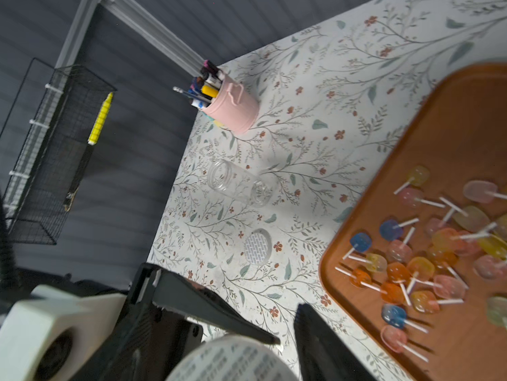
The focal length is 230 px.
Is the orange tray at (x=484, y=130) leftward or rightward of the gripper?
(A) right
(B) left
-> A
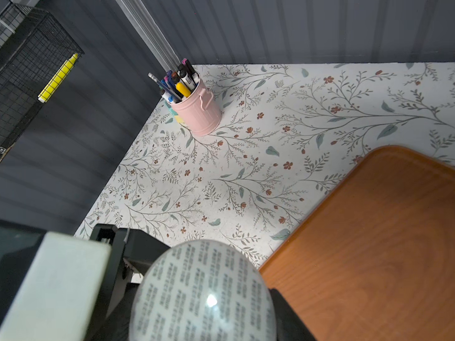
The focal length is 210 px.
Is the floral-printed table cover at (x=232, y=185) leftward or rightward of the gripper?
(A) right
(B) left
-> A
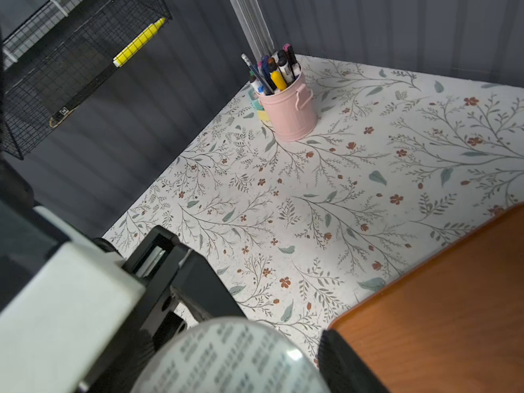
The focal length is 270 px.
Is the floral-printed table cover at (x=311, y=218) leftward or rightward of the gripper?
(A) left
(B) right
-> B
